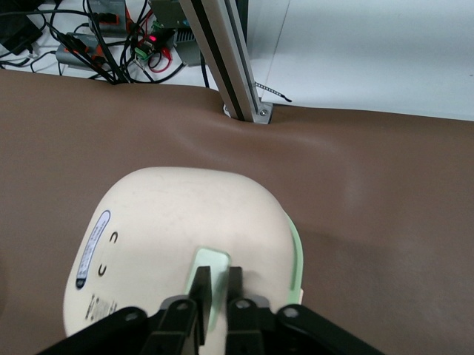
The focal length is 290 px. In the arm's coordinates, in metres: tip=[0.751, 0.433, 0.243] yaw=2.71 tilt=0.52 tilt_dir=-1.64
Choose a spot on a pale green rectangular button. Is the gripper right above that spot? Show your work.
Pale green rectangular button: at (211, 260)
Going straight down, the gripper lands at: (226, 276)
Error right in the picture ≈ -0.011 m
Error up in the picture ≈ 0.009 m
Picture right, in the arm's axes = (cos(yaw), sin(yaw)) = (cos(2.71), sin(2.71)) = (-0.908, 0.418)
Picture up, in the arm's axes = (-sin(yaw), cos(yaw)) = (-0.418, -0.908)
Move = error right · picture right + error up · picture up = -0.011 · (-0.908, 0.418) + 0.009 · (-0.418, -0.908) = (0.006, -0.013) m
New position = tip + move = (0.751, 0.433) + (0.006, -0.013) = (0.757, 0.420) m
Length of the move = √(0.006² + (-0.013)²) = 0.014 m
Lined up (within 0.02 m)? 0.014 < 0.02, so yes
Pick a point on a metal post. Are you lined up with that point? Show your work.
Metal post: at (230, 60)
Going straight down, the gripper lands at: (226, 276)
Error right in the picture ≈ -0.018 m
Error up in the picture ≈ 0.235 m
Picture right, in the arm's axes = (cos(yaw), sin(yaw)) = (cos(2.71), sin(2.71)) = (-0.908, 0.418)
Picture up, in the arm's axes = (-sin(yaw), cos(yaw)) = (-0.418, -0.908)
Move = error right · picture right + error up · picture up = -0.018 · (-0.908, 0.418) + 0.235 · (-0.418, -0.908) = (-0.082, -0.221) m
New position = tip + move = (0.751, 0.433) + (-0.082, -0.221) = (0.669, 0.212) m
Length of the move = √((-0.082)² + (-0.221)²) = 0.236 m
Lined up (within 0.02 m)? 0.236 ≥ 0.02, so no
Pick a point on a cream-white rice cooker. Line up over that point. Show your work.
Cream-white rice cooker: at (171, 222)
Going straight down, the gripper lands at: (226, 276)
Error right in the picture ≈ -0.039 m
Error up in the picture ≈ 0.034 m
Picture right, in the arm's axes = (cos(yaw), sin(yaw)) = (cos(2.71), sin(2.71)) = (-0.908, 0.418)
Picture up, in the arm's axes = (-sin(yaw), cos(yaw)) = (-0.418, -0.908)
Move = error right · picture right + error up · picture up = -0.039 · (-0.908, 0.418) + 0.034 · (-0.418, -0.908) = (0.021, -0.047) m
New position = tip + move = (0.751, 0.433) + (0.021, -0.047) = (0.772, 0.386) m
Length of the move = √(0.021² + (-0.047)²) = 0.051 m
Lined up before the move (within 0.02 m)? 0.051 ≥ 0.02, so no
